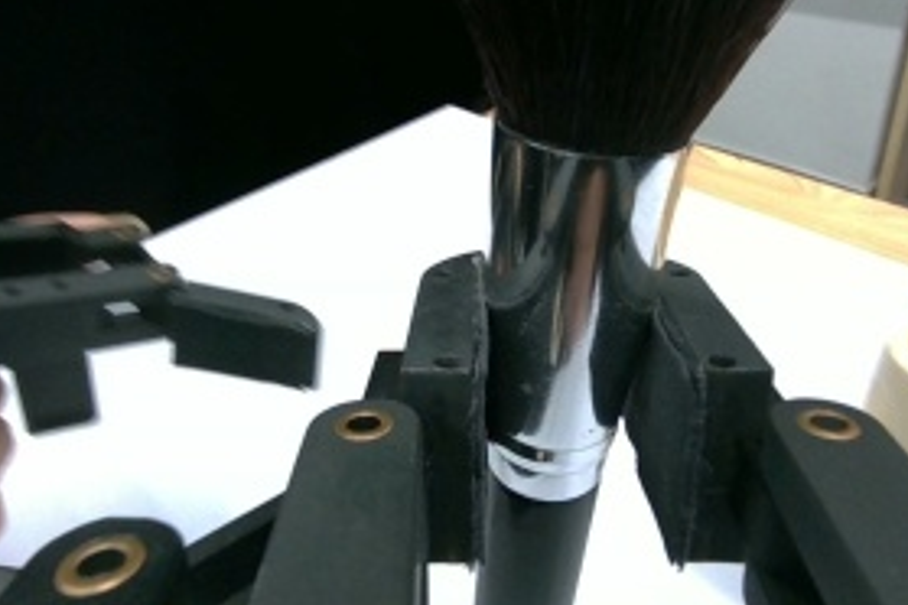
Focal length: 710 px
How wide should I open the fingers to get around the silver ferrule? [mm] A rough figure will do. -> 19 millimetres
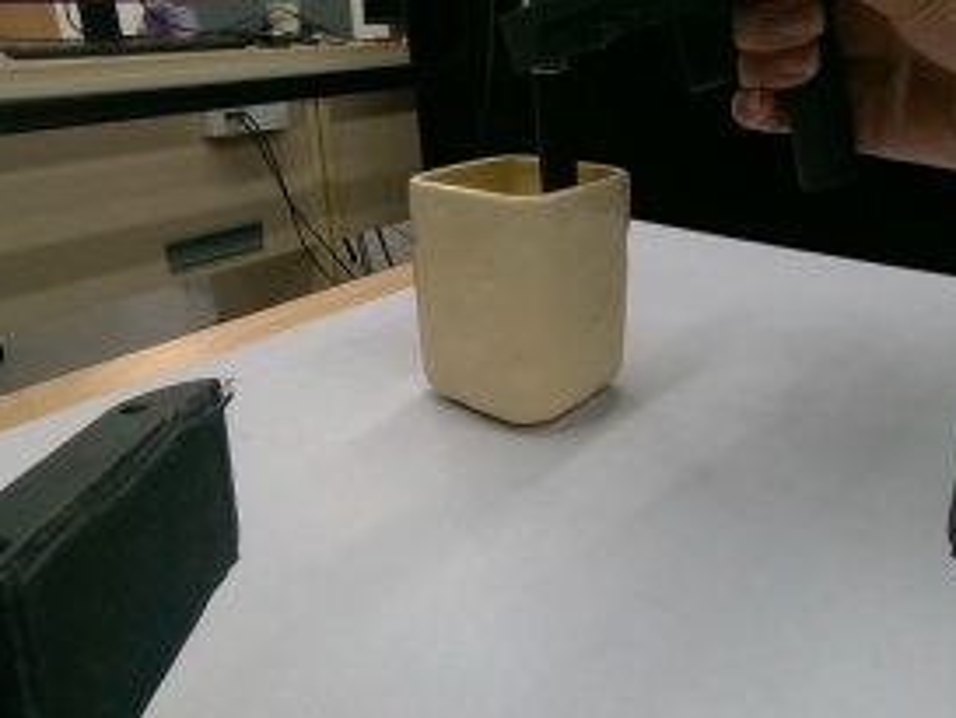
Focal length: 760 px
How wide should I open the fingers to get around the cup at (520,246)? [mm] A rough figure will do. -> 97 millimetres
